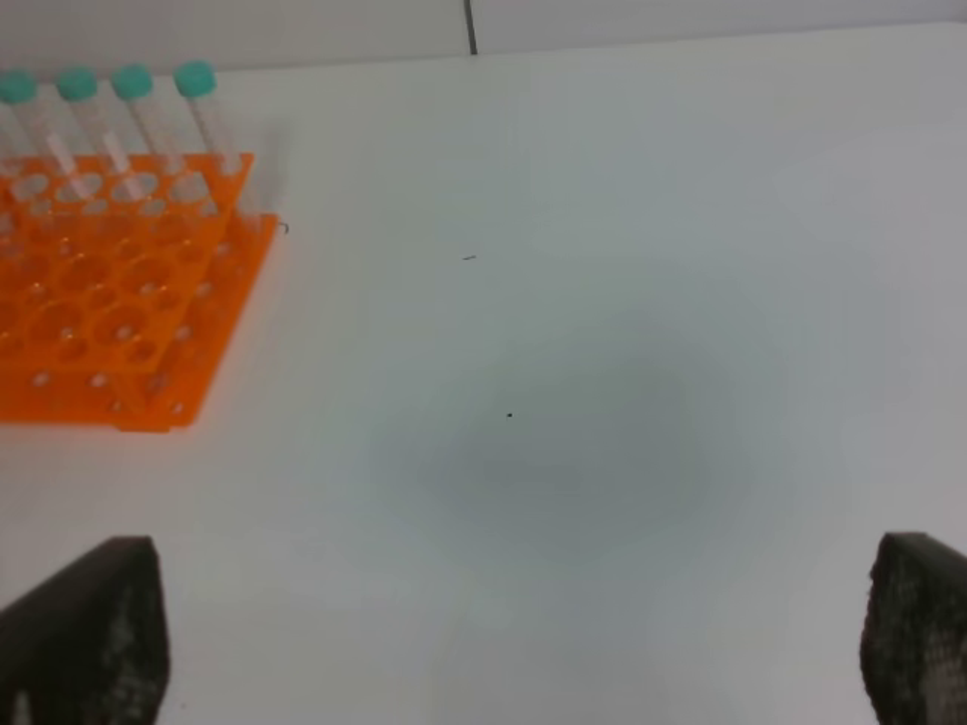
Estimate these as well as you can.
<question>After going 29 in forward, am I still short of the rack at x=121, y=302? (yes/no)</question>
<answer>No</answer>
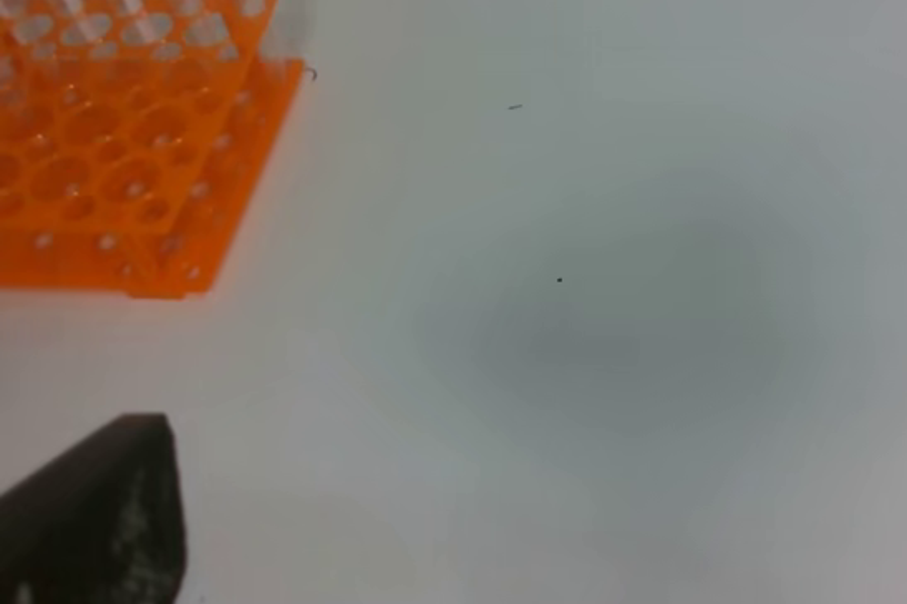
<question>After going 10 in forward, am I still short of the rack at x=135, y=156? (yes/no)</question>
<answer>Yes</answer>
